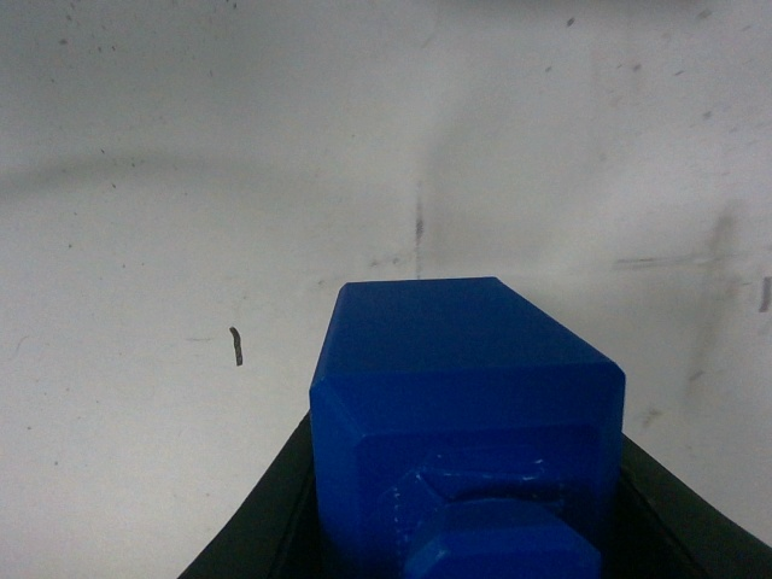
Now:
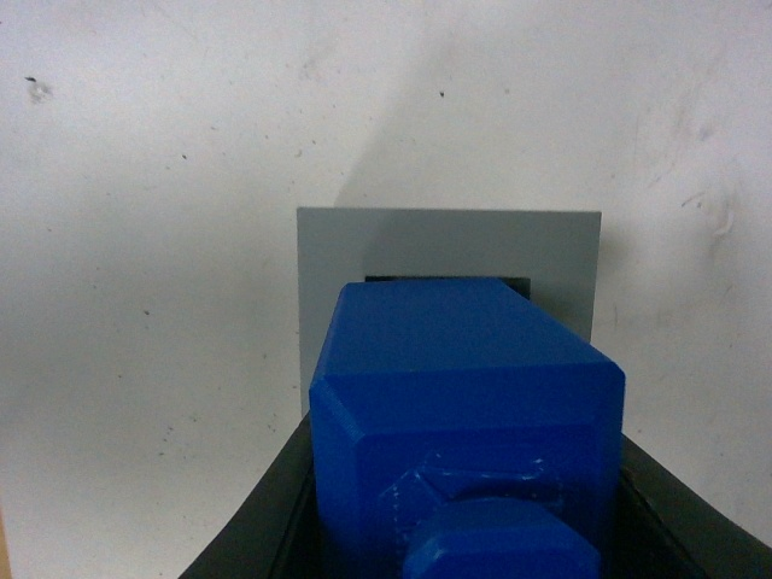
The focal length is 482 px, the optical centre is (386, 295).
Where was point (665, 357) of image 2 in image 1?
out of view
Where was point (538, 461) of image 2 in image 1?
on the gripper
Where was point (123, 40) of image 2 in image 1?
out of view
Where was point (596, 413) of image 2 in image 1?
on the gripper
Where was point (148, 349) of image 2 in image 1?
out of view
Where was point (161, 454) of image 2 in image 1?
[68, 44]
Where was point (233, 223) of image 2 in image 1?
out of view
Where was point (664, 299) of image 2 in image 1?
out of view
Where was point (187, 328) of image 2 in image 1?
out of view
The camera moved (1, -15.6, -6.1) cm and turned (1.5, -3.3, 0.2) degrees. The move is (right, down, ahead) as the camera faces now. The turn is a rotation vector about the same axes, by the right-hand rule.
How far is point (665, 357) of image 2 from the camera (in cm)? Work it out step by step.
Match in image 1: out of view, so can't triangulate
Depth ≈ 22.9 cm
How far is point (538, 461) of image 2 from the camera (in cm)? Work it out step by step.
Match in image 1: it moves with the camera, so can't triangulate
Depth ≈ 6.5 cm
